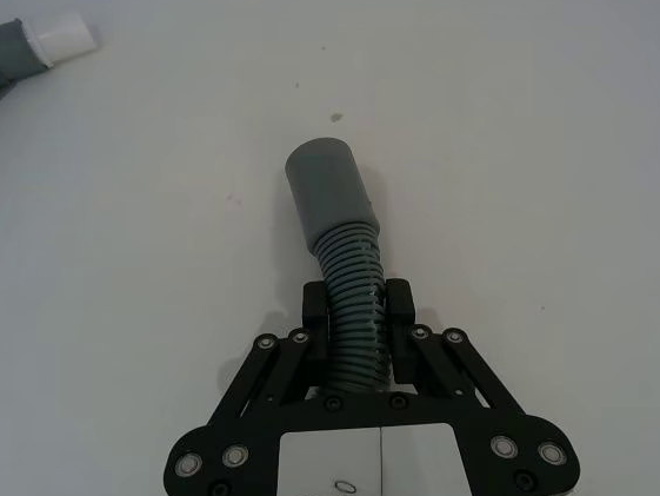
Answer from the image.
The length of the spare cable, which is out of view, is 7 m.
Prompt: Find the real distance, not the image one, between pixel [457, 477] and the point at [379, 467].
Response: 1.7 centimetres

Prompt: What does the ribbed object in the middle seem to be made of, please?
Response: It seems to be made of plastic.

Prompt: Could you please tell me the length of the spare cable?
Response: 7 m.

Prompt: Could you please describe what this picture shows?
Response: A black two-fingered gripper is positioned around a grey ribbed hose with a smooth cuff on a plain pale surface, with part of another grey and white object at the top left.

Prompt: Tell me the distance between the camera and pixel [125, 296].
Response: 17.0 centimetres

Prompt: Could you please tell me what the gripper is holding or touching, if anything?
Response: A grey ribbed hose.

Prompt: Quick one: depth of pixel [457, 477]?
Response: 9.8 centimetres

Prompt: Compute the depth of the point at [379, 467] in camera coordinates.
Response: 10.1 centimetres

